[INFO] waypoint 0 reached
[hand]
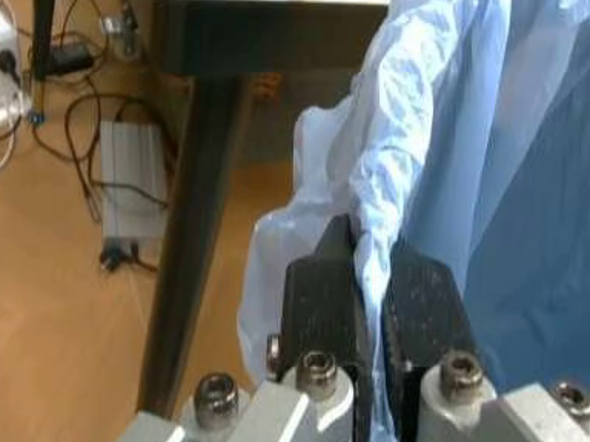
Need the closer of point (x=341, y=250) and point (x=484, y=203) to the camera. Point (x=341, y=250).
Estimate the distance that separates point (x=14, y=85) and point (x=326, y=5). 1043 millimetres.
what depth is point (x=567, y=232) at 199 millimetres.
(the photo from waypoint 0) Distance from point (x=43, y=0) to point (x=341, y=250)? 1040 millimetres.
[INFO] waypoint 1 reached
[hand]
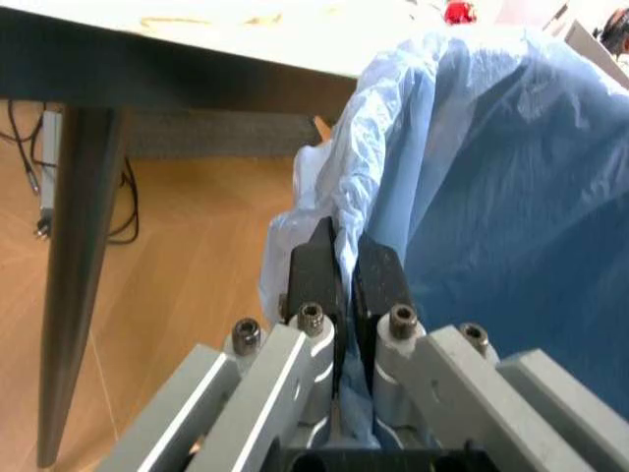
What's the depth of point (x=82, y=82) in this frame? 153 millimetres.
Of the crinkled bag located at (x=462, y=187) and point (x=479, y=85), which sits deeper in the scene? The crinkled bag located at (x=462, y=187).
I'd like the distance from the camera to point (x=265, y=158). 1364 millimetres.
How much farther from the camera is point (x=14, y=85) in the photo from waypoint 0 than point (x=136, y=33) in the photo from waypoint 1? 955 millimetres.
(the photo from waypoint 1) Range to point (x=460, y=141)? 168 millimetres.
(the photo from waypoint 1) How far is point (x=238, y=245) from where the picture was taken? 1096 millimetres.
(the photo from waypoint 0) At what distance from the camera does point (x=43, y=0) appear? 974 millimetres.
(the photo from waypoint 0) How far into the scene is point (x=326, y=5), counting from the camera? 269 millimetres.
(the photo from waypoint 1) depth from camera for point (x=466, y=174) 188 millimetres.
